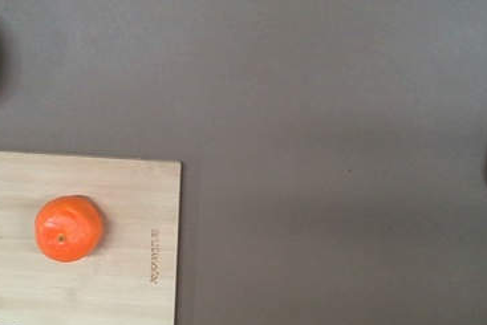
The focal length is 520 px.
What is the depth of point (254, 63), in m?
0.597
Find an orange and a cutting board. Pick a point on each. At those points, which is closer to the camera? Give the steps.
Orange: pixel (69, 224), depth ≈ 57.1 cm
Cutting board: pixel (114, 295), depth ≈ 64.2 cm
Depths: 57.1 < 64.2
Closer to the camera: orange
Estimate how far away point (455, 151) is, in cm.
60.7
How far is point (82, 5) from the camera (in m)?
0.592
